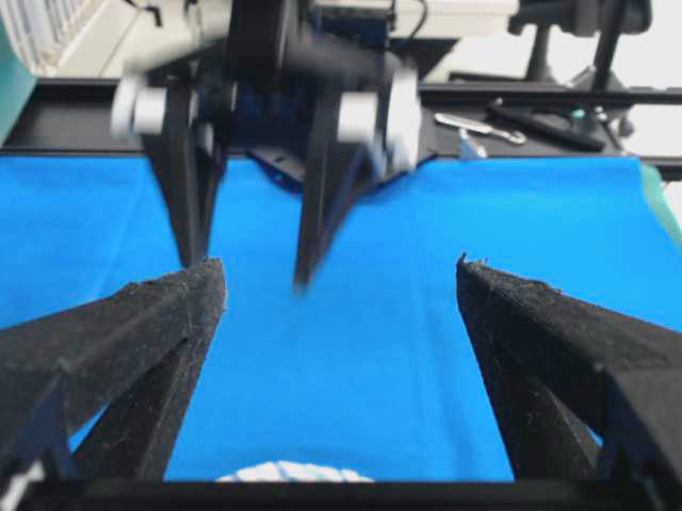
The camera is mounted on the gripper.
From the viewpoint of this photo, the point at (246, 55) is 29 cm away.
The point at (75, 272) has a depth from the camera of 57 cm.
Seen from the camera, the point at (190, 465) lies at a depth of 42 cm.
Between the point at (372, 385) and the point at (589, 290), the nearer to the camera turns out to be the point at (372, 385).
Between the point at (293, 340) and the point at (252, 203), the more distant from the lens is the point at (252, 203).
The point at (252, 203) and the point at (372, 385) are 25 cm apart.
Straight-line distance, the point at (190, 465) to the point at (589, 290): 35 cm.
